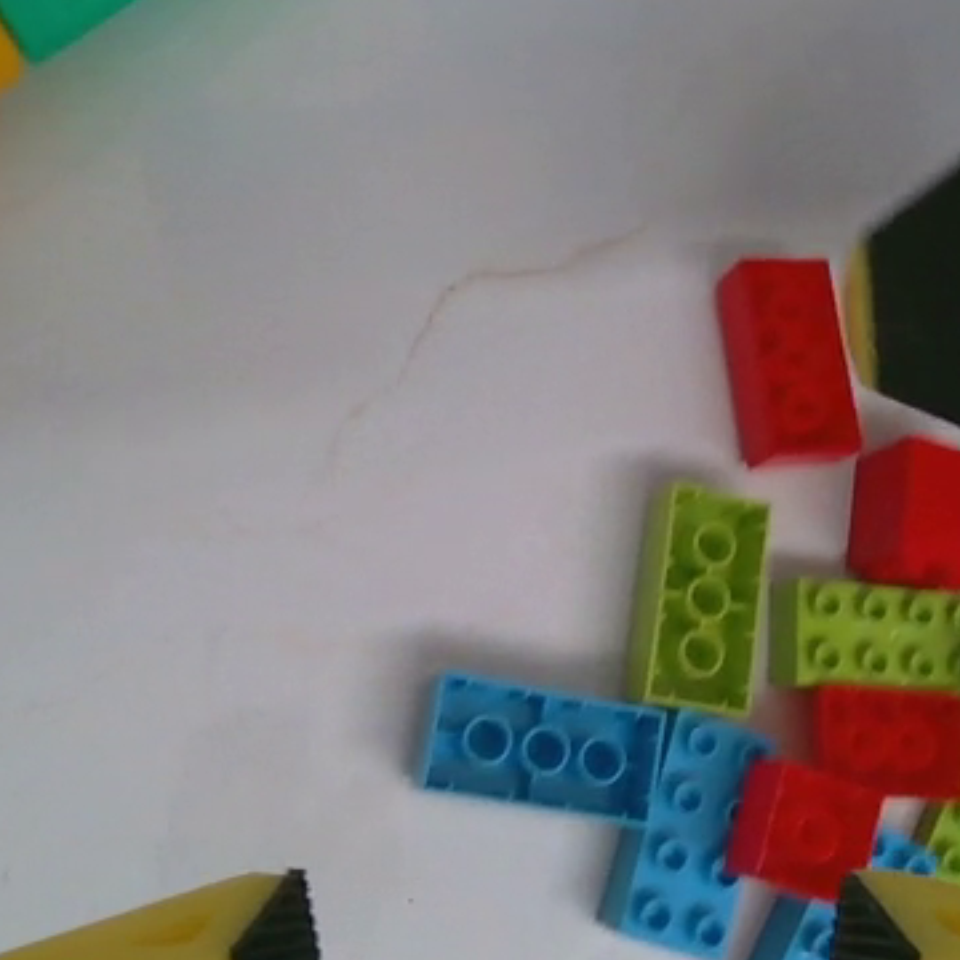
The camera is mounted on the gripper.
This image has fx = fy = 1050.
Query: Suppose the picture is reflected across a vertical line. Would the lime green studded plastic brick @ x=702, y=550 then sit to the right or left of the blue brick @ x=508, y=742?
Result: left
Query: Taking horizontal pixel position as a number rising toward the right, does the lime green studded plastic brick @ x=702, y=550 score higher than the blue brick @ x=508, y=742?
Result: yes
